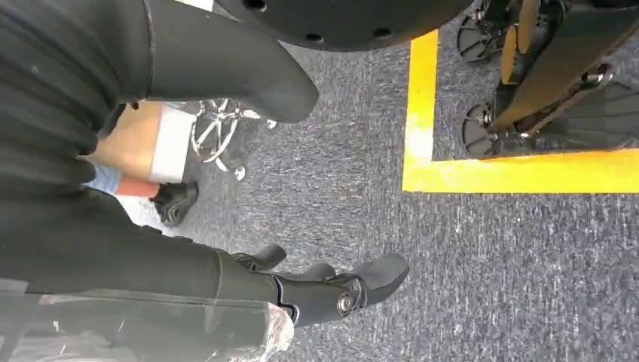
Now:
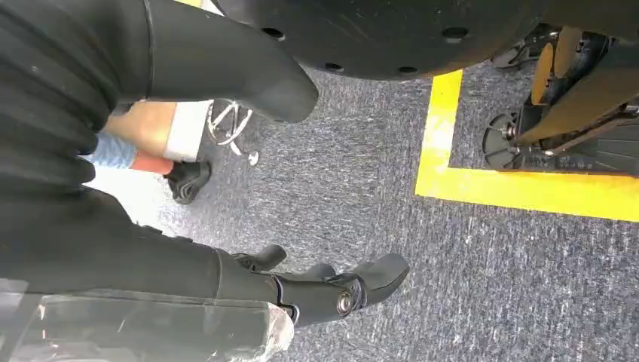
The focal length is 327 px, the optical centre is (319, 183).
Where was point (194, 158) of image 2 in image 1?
[179, 180]
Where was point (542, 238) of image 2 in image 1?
[528, 219]
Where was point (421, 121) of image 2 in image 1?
[402, 119]
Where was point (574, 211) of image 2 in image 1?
[555, 189]
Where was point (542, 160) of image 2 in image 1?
[519, 144]
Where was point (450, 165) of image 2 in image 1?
[434, 159]
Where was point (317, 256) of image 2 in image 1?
[312, 263]
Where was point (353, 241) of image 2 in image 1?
[345, 244]
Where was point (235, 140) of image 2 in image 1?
[220, 157]
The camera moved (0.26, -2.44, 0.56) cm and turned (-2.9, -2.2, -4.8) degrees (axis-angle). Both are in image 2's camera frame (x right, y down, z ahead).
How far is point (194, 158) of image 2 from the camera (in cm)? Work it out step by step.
Match in image 1: (179, 180)
Lens distortion: small
Corrected for the turn = (179, 180) rotated by (2.9, 2.2, 4.8) degrees = (195, 153)
Shift in y = 153 - 158 = -5 px, too small to triangulate
Depth by eye: about 126.6 cm
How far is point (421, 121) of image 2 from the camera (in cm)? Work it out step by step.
Match in image 1: (402, 119)
Lens distortion: small
Corrected for the turn = (402, 119) rotated by (2.9, 2.2, 4.8) degrees = (422, 109)
Shift in y = 109 - 121 = -12 px
Pixels from centre = 109 - 183 = -74 px
Depth = (focal length * move down - pixels from centre * move ahead) / shift = (327 * (-2.44) - (-74) * 0.56) / (-12) = (-797.88 - (-41.44)) / (-12) = -756.44 / (-12) = 63.0 cm
